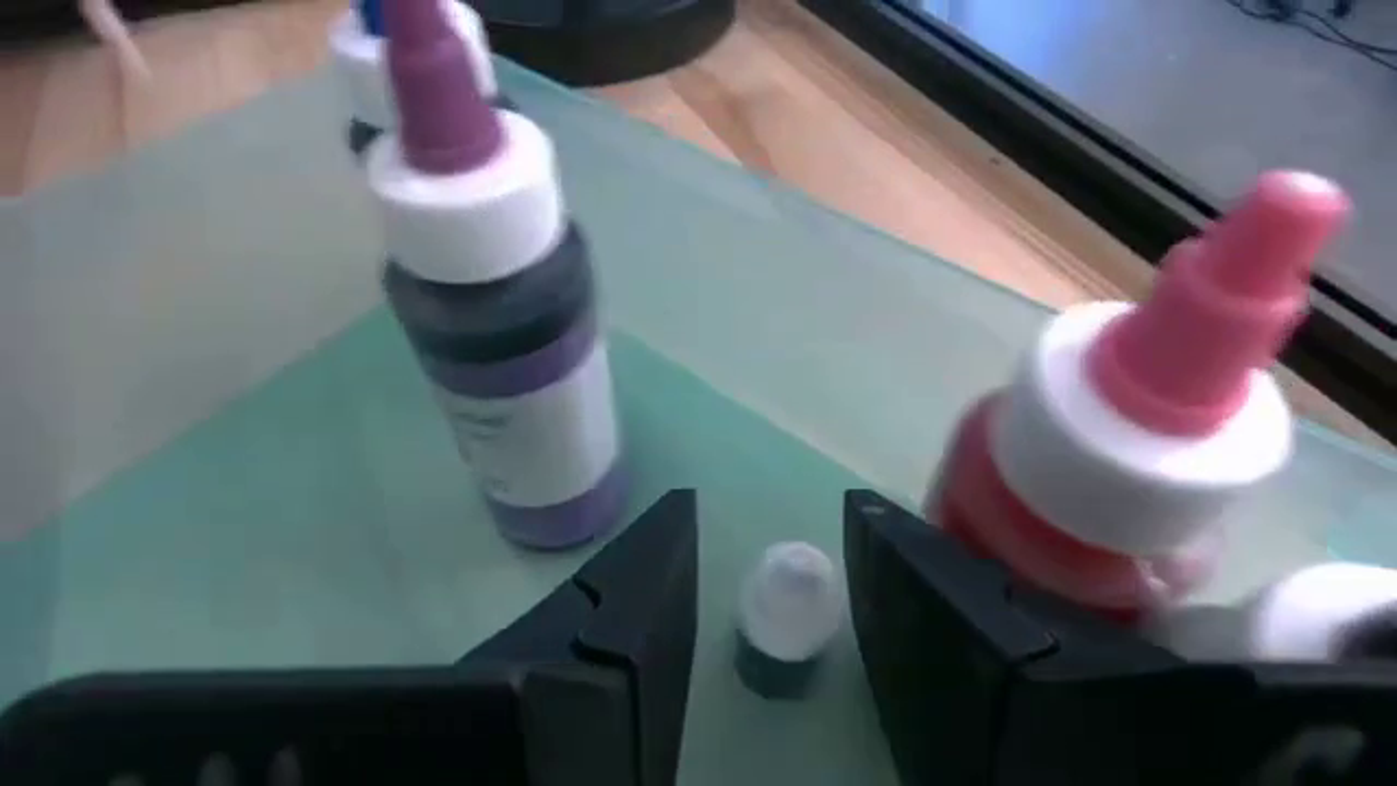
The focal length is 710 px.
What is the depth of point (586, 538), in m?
0.168
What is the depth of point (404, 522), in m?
0.174
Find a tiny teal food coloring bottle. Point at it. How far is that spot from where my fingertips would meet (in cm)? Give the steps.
Where the fingertips would meet: pixel (777, 518), depth ≈ 10.9 cm
Tiny teal food coloring bottle: pixel (784, 618), depth ≈ 13.2 cm
Forward = object depth − fingertip depth = 13.2 − 10.9 = 2.3 cm
Right of the fingertips ≈ 0.4 cm
Down from the fingertips ≈ 2.3 cm
Distance = √(forward² + right² + down²) = √(2.3² + 0.4² + 2.3²) = 3.3 cm
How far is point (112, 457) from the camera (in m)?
0.185
